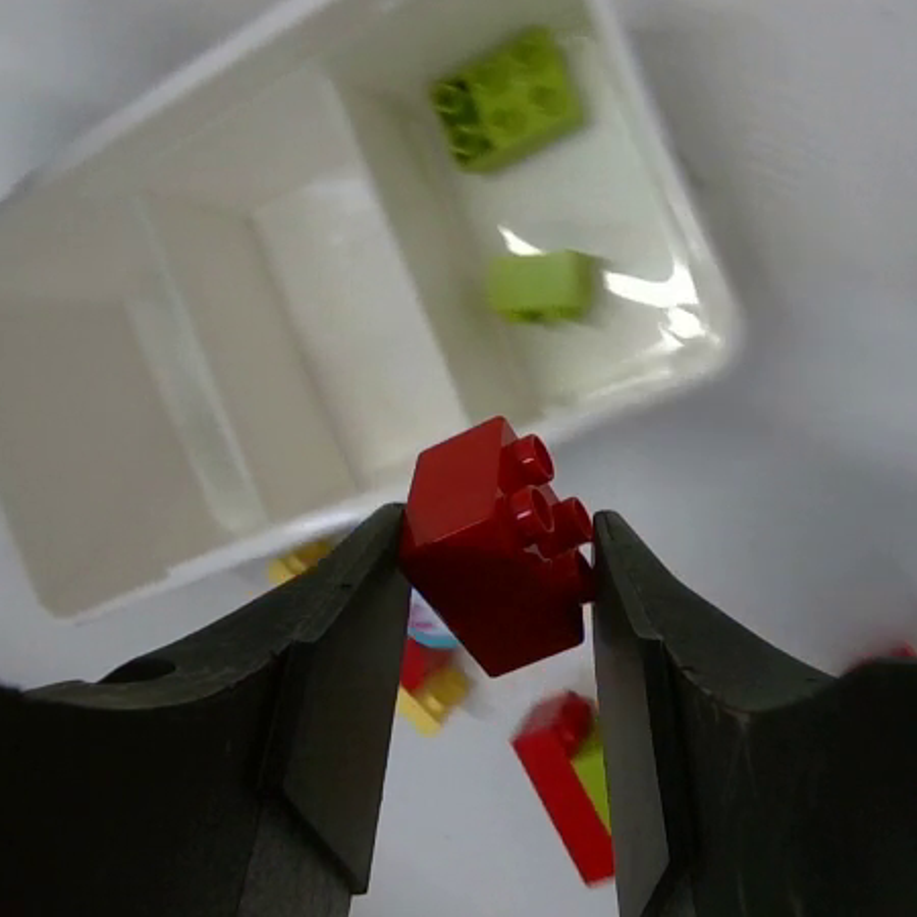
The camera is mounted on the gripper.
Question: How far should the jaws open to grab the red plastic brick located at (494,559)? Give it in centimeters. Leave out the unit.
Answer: 3.1

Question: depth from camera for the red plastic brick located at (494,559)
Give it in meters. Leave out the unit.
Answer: 0.129

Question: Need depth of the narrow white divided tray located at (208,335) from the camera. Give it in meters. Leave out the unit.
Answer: 0.289

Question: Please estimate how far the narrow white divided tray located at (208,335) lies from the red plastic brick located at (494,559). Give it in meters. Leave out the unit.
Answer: 0.201

